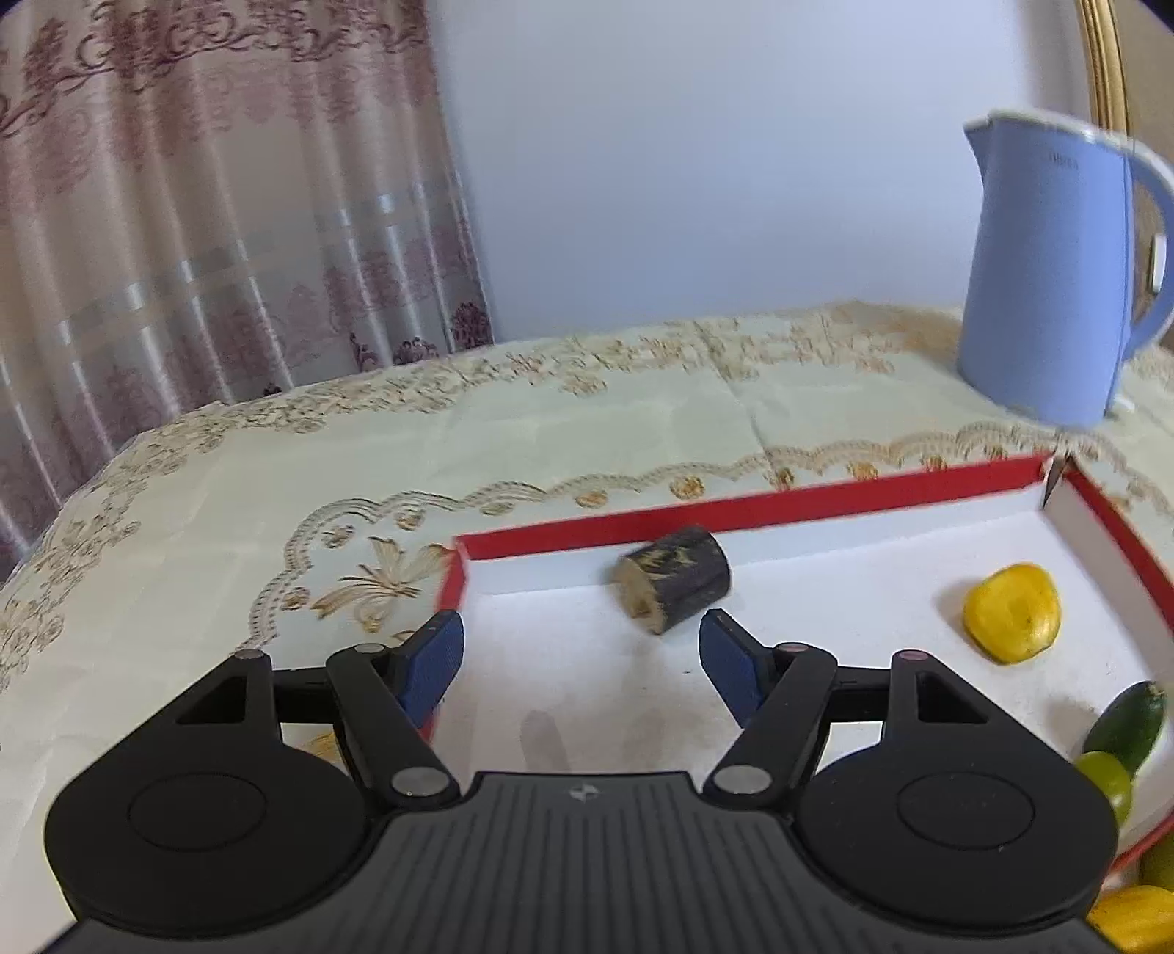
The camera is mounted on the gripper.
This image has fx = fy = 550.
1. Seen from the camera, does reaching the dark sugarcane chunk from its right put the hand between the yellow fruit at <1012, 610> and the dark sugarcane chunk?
yes
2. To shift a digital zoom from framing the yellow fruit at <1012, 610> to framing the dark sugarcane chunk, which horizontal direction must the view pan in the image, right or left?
left
